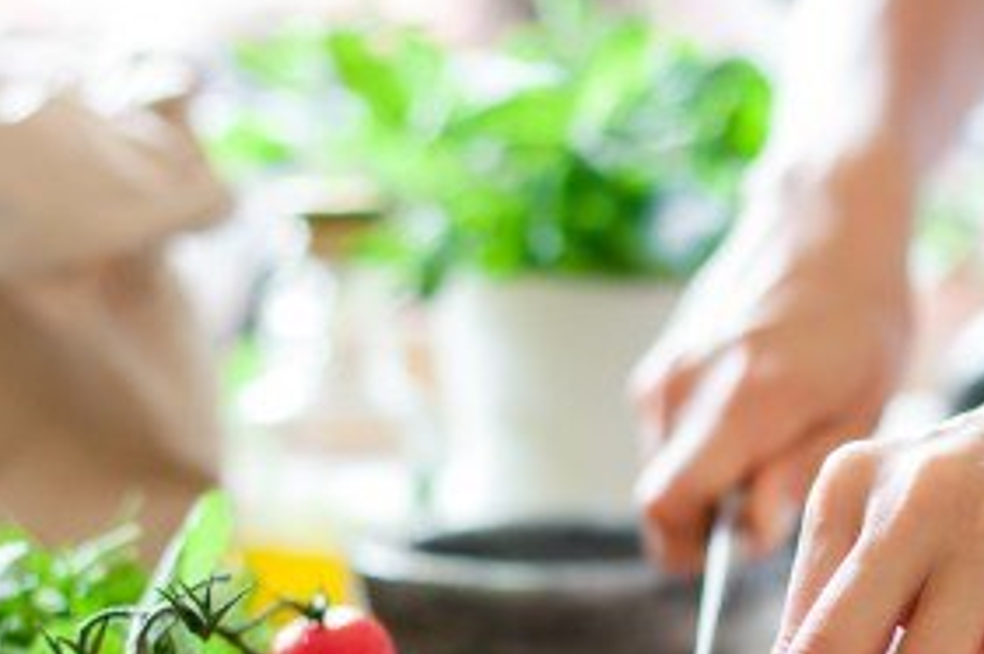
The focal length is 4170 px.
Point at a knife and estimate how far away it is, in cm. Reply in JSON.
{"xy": [709, 620], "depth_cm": 120.1}
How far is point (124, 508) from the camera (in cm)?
136.4
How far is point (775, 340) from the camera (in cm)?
131.4
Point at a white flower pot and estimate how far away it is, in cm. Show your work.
Location: (541, 393)
Endpoints: (506, 519), (576, 281)
Apparent size = √((576 - 506)² + (519 - 281)²) = 248 px
Physical size ≈ 9.6 cm
Depth = focal length × physical size / apparent size = 4170 × 9.6 / 248 = 161.4 cm
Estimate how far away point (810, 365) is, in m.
1.314
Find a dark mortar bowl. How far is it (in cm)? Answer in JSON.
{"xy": [558, 613], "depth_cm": 128.9}
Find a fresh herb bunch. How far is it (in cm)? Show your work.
Location: (520, 134)
Endpoints: (232, 120), (758, 148)
Apparent size = √((758 - 232)² + (148 - 120)²) = 527 px
Physical size ≈ 20.8 cm
Depth = focal length × physical size / apparent size = 4170 × 20.8 / 527 = 164.6 cm
